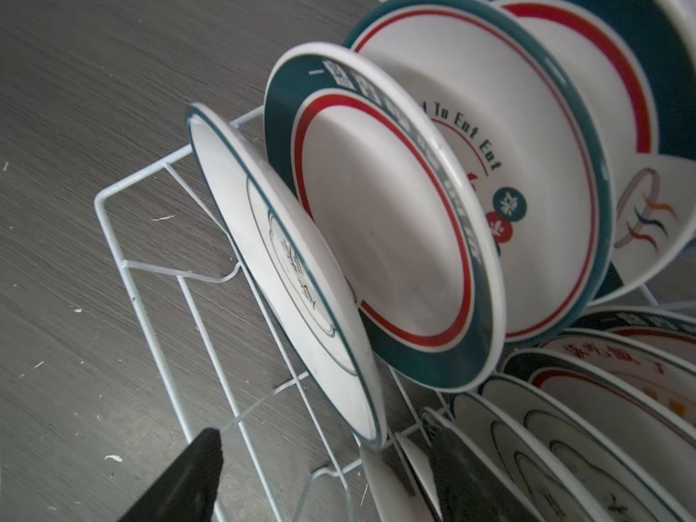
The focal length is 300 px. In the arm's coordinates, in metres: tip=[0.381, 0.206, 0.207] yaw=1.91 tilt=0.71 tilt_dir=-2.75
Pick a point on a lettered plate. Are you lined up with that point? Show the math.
Lettered plate: pixel (361, 155)
Going straight down, the gripper lands at: (340, 397)
Error right in the image ≈ 0.012 m
Error up in the image ≈ 0.116 m
Image right, in the arm's axes = (cos(yaw), sin(yaw)) = (cos(1.91), sin(1.91)) = (-0.333, 0.943)
Image up, in the arm's axes = (-sin(yaw), cos(yaw)) = (-0.943, -0.333)
Move = error right * image right + error up * image up = 0.012 * (-0.333, 0.943) + 0.116 * (-0.943, -0.333) = (-0.113, -0.027) m
Goal = tip + move = (0.381, 0.206) + (-0.113, -0.027) = (0.268, 0.179) m
Length of the move = sqrt((-0.113)^2 + (-0.027)^2) = 0.116 m
Lined up (within 0.02 m)? 0.116 >= 0.02, so no
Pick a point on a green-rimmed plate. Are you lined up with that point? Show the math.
Green-rimmed plate: pixel (495, 92)
Going straight down, the gripper lands at: (340, 397)
Error right in the image ≈ 0.075 m
Error up in the image ≈ 0.137 m
Image right, in the arm's axes = (cos(yaw), sin(yaw)) = (cos(1.91), sin(1.91)) = (-0.333, 0.943)
Image up, in the arm's axes = (-sin(yaw), cos(yaw)) = (-0.943, -0.333)
Move = error right * image right + error up * image up = 0.075 * (-0.333, 0.943) + 0.137 * (-0.943, -0.333) = (-0.154, 0.025) m
Goal = tip + move = (0.381, 0.206) + (-0.154, 0.025) = (0.227, 0.231) m
Length of the move = sqrt((-0.154)^2 + 0.025^2) = 0.156 m
Lined up (within 0.02 m)? 0.156 >= 0.02, so no
